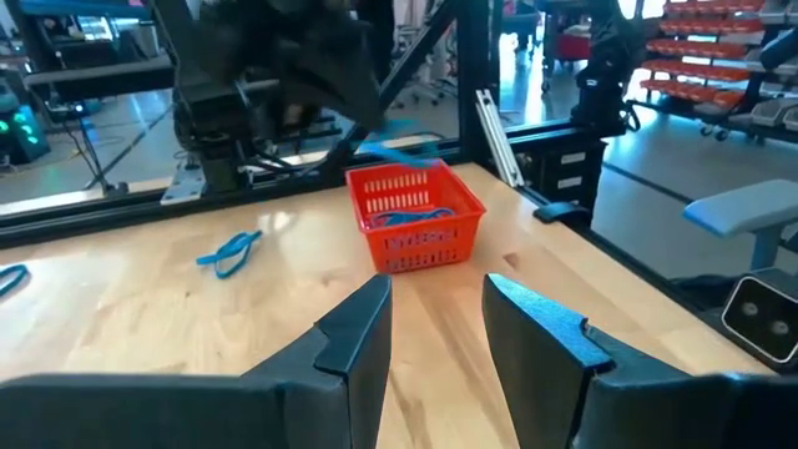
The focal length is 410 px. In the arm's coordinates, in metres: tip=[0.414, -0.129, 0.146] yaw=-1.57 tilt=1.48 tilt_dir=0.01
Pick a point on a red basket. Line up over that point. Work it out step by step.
Red basket: pixel (392, 187)
Spot straight below the gripper: below the image
Gap right in the image ≈ -0.033 m
Gap up in the image ≈ 0.363 m
Image right, in the arm's axes = (cos(yaw), sin(yaw)) = (cos(-1.57), sin(-1.57)) = (0.001, -1.000)
Image up, in the arm's axes = (-sin(yaw), cos(yaw)) = (1.000, 0.001)
Move = gap right × image right + gap up × image up = -0.033 × (0.001, -1.000) + 0.363 × (1.000, 0.001) = (0.363, 0.033) m
New position = tip + move = (0.414, -0.129) + (0.363, 0.033) = (0.777, -0.096) m
Distance to move = √(0.363² + 0.033²) = 0.364 m
Lined up before moving (within 0.02 m)? 0.364 ≥ 0.02, so no
